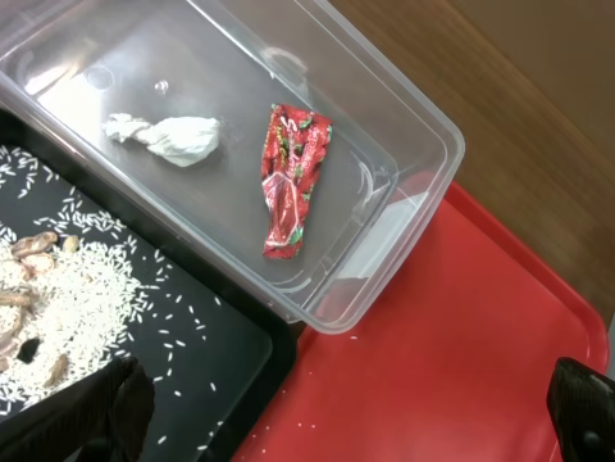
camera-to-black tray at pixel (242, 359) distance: 13 in.
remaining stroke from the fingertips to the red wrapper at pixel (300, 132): 12 in.
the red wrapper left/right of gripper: Left.
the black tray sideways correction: Left 3 in.
